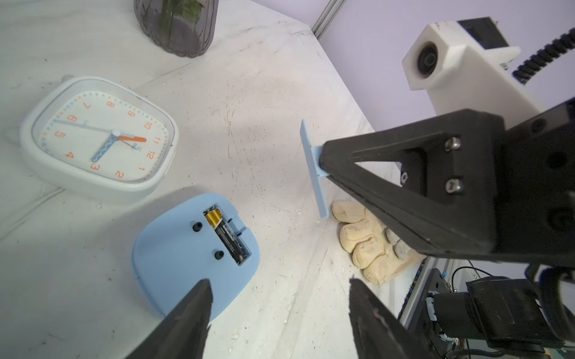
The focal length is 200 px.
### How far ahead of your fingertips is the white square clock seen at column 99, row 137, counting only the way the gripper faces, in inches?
~4.0 inches

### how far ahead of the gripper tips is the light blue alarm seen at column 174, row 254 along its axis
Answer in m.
~0.053 metres

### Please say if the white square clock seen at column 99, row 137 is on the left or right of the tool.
left

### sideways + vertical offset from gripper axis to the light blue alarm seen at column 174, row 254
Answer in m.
left by 0.085 metres, then down by 0.034 metres

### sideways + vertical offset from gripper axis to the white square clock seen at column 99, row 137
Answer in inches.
left by 6.0 inches, then up by 1.6 inches

